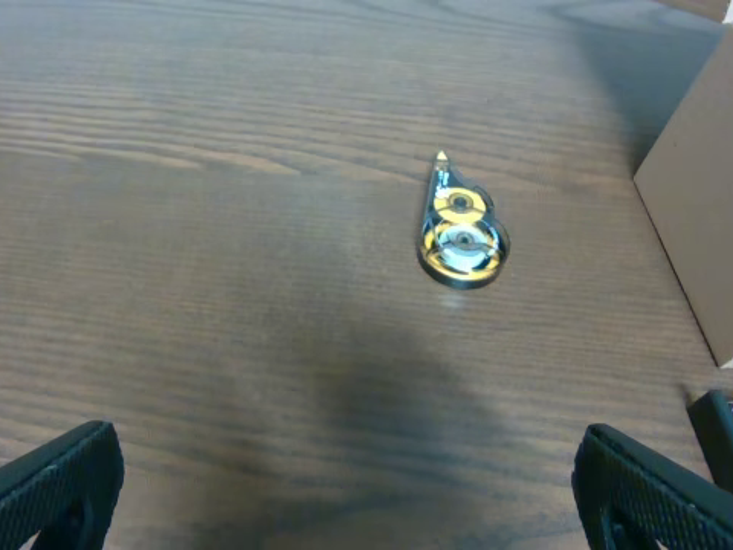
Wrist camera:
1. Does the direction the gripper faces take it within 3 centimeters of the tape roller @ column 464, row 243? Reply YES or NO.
NO
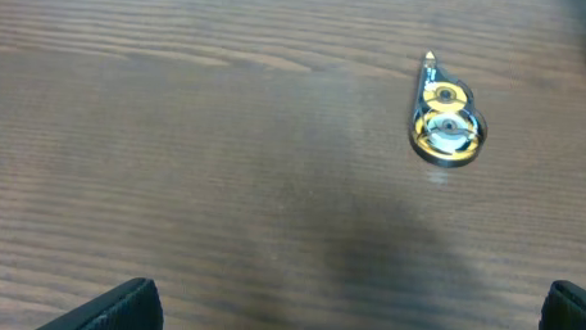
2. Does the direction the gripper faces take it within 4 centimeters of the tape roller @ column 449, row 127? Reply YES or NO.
NO
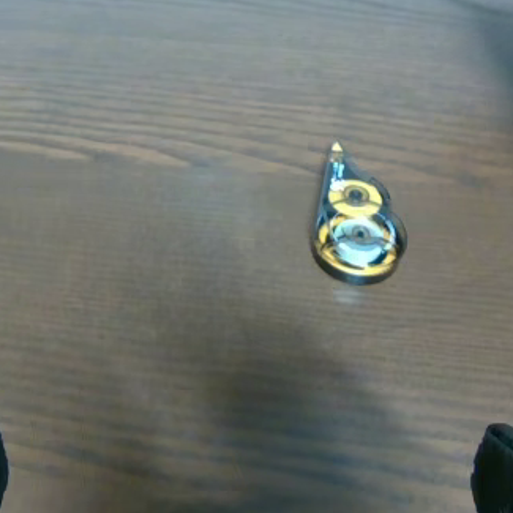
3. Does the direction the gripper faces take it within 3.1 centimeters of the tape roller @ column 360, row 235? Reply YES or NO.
NO
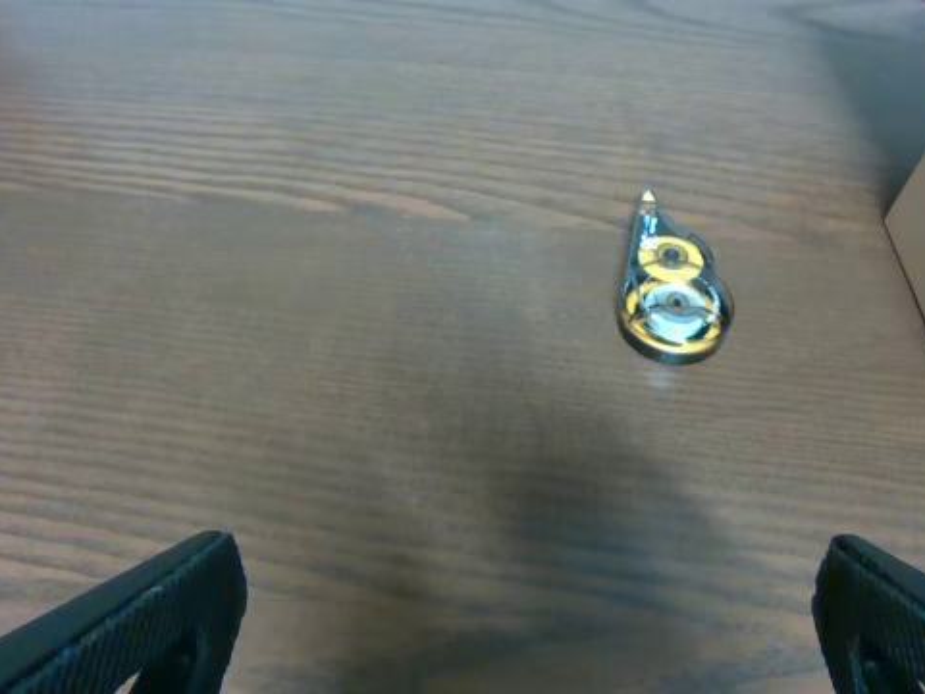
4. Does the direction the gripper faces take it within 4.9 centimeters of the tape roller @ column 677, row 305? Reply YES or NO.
NO
